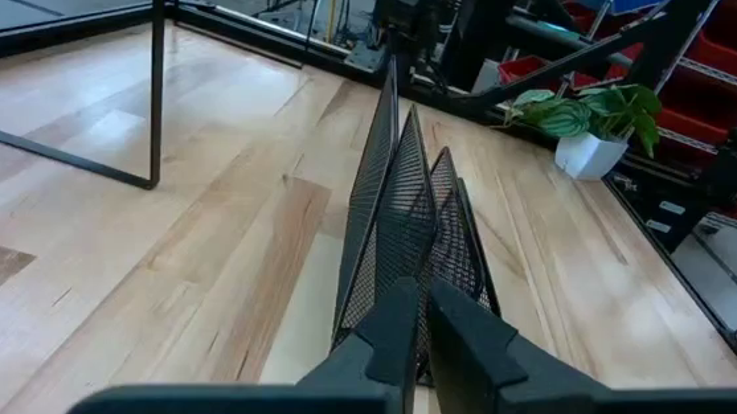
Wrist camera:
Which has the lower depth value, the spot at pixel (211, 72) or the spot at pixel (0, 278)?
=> The spot at pixel (0, 278) is nearer.
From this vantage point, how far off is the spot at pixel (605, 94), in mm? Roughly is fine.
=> Roughly 624 mm from the viewpoint.
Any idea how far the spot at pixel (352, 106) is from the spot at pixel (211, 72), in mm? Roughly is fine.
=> Looks like 174 mm.
